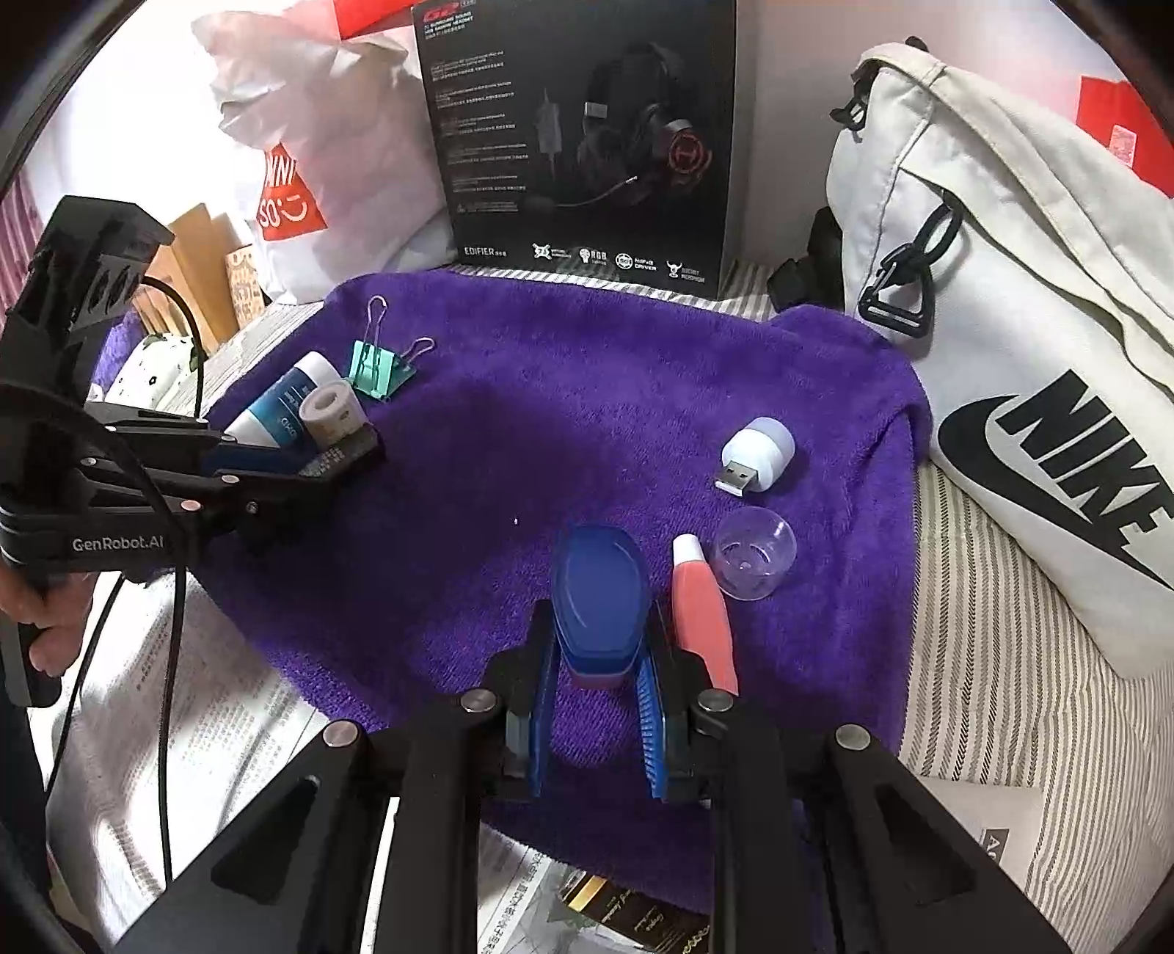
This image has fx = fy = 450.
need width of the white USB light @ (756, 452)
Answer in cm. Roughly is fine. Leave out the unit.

2

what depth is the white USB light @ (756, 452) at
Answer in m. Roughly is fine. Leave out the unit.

0.16

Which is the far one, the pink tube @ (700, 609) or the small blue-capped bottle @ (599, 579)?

pink tube

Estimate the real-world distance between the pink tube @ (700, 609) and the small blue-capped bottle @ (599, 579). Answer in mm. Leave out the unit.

47

